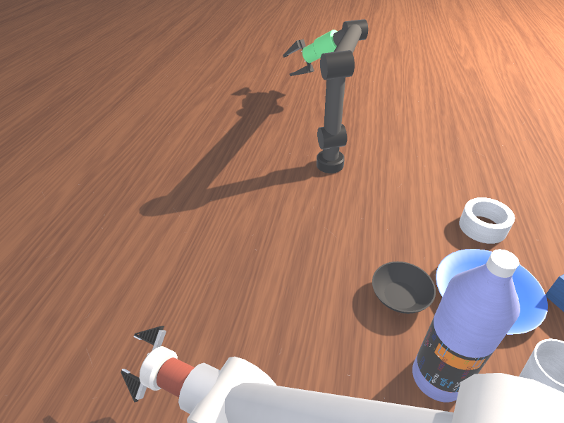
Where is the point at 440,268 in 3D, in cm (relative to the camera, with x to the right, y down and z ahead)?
(33.4, 12.1, 80.0)

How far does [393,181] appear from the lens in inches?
41.21

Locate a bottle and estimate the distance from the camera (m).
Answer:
(467, 326), 0.483 m

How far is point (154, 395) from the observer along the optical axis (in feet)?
2.125

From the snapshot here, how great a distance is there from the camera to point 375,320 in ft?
2.422

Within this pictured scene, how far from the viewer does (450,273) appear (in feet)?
2.630

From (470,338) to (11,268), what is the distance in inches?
36.75

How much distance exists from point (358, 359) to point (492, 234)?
1.411 feet

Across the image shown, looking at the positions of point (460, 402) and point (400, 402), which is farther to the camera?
point (400, 402)

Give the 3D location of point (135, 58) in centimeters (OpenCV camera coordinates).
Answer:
(-68.0, -70.6, 176.3)

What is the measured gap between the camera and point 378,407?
33.2cm

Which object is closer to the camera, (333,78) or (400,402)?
(400,402)

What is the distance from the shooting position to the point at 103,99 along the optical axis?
1.467 m

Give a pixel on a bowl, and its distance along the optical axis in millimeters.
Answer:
(403,287), 787 millimeters

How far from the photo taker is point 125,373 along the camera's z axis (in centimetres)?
60.3

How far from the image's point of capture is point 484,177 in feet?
3.436

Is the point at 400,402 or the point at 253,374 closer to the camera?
the point at 253,374

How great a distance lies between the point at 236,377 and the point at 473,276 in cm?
33.6

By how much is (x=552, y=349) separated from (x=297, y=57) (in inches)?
58.40
